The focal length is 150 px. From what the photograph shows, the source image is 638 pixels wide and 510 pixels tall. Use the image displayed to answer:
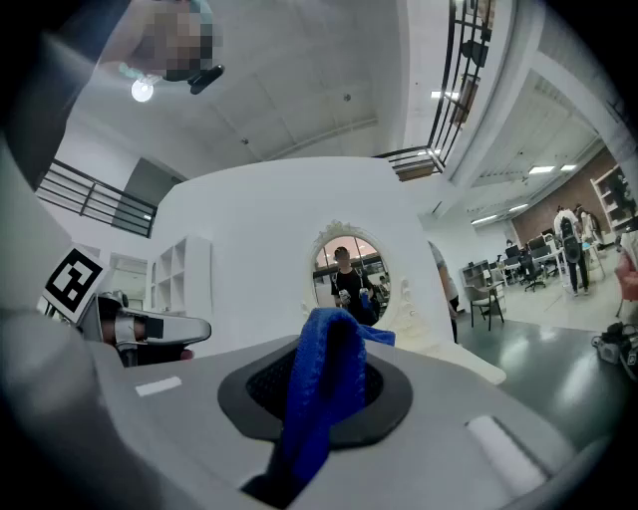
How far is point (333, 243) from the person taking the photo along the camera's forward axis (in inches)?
37.67

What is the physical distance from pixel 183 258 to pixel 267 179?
109.9 centimetres

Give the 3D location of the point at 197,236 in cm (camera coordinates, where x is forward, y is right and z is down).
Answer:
(116.2, -110.7, -20.2)

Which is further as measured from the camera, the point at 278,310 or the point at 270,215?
the point at 270,215

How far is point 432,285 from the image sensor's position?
0.71m

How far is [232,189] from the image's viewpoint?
139.8cm

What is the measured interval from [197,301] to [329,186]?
1.41m

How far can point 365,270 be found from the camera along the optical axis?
870 millimetres

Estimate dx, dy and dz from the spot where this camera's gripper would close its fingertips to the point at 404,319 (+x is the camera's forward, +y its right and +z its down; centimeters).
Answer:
(59.0, 45.3, 26.4)

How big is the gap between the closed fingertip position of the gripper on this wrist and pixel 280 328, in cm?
93.6

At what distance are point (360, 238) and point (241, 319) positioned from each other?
1024 mm

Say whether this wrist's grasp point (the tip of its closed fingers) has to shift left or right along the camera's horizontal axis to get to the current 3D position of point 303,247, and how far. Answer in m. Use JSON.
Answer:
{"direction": "left", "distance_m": 0.093}

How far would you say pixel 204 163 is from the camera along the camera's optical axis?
349.4cm

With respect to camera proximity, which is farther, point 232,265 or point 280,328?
point 232,265

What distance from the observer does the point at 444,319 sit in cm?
64.4

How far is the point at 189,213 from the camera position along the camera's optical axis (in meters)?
1.61

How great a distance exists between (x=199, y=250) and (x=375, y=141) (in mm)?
5519

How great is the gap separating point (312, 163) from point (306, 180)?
0.19m

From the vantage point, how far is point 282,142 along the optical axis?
3.82 metres

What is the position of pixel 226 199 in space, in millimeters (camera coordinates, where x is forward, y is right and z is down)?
(1388, -966, -620)

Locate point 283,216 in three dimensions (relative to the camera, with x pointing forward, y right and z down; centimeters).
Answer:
(110.0, -26.5, -31.7)

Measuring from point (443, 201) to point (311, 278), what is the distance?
11.112ft

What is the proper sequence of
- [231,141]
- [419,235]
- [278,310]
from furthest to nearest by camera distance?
[231,141]
[278,310]
[419,235]

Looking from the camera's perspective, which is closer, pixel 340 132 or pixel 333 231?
pixel 333 231

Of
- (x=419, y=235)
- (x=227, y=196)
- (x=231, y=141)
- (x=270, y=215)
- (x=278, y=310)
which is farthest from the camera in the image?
(x=231, y=141)

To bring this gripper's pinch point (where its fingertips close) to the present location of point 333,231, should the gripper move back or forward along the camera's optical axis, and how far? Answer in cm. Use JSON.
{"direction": "forward", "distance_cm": 79.2}

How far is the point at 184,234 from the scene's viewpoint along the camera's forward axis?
1523 millimetres
